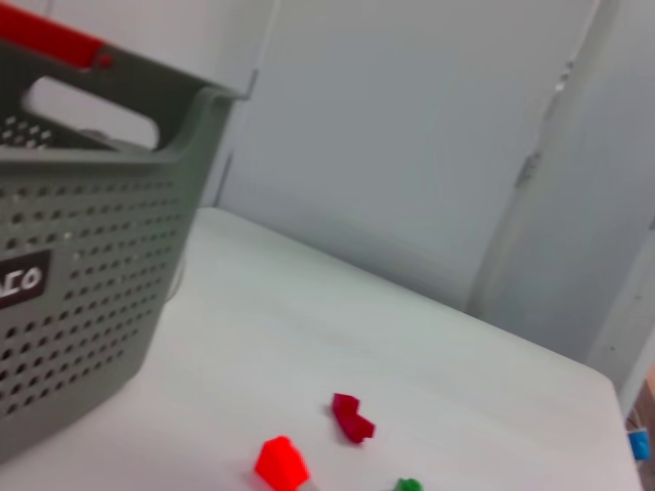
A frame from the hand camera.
Who's farther from the camera here, the red block near (x=281, y=461) or the spot at pixel (x=563, y=260)?
A: the red block near (x=281, y=461)
B: the spot at pixel (x=563, y=260)
B
Who's farther from the camera here, the spot at pixel (x=348, y=170) or the spot at pixel (x=163, y=176)?
A: the spot at pixel (x=163, y=176)
B: the spot at pixel (x=348, y=170)
B
Who's farther from the camera here, the spot at pixel (x=119, y=331) or the spot at pixel (x=606, y=142)?
A: the spot at pixel (x=119, y=331)
B: the spot at pixel (x=606, y=142)
B
Range to the spot at pixel (x=574, y=187)?
A: 0.831 meters
B: 2.390 meters
C: 1.409 meters
D: 4.053 meters
A
How far away does the spot at pixel (x=548, y=269) sit from the point where this was shot?
A: 1.450 meters
B: 4.153 meters
C: 0.857 meters
D: 2.454 meters
C
How far is the red block near (x=281, y=461) away from the spot at pixel (x=574, y=187)?
A: 0.148 meters
B: 0.632 meters
C: 0.306 meters
D: 1.305 meters
B
